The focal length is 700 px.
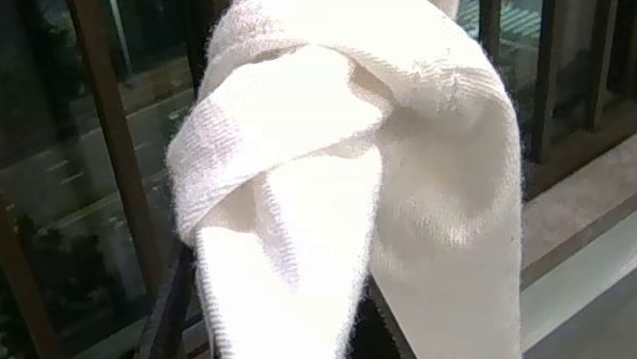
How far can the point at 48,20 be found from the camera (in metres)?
0.577

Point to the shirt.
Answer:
(289, 347)

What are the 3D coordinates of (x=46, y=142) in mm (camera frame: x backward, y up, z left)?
(-609, 35, 248)

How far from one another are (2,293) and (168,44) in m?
0.289

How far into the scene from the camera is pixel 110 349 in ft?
2.410

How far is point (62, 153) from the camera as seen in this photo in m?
0.622

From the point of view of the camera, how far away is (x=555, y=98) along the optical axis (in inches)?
43.58

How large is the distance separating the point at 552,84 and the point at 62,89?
2.352ft

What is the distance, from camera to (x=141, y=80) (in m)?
0.659

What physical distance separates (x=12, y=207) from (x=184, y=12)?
9.72 inches

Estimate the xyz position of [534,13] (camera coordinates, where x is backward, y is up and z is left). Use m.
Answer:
(-1.029, 0.223, -0.285)

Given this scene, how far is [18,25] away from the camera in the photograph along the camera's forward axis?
55.9cm

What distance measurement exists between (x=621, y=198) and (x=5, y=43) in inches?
33.40

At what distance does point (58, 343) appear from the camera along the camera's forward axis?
684 mm

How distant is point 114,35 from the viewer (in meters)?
0.623
